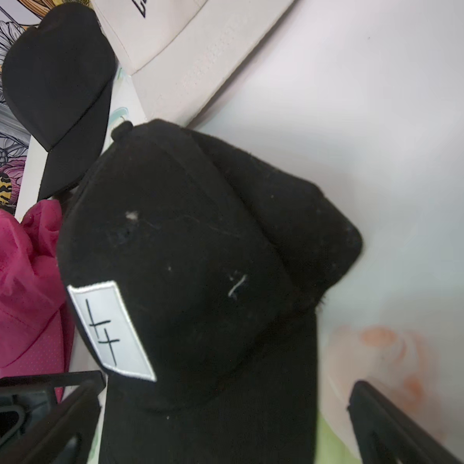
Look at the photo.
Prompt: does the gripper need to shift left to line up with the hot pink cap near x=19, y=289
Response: yes

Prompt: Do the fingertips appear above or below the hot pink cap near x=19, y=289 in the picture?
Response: below

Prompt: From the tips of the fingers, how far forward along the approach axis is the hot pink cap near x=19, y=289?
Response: 13.4 cm

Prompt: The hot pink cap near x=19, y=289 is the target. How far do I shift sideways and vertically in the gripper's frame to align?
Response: left: 19.2 cm, down: 5.6 cm

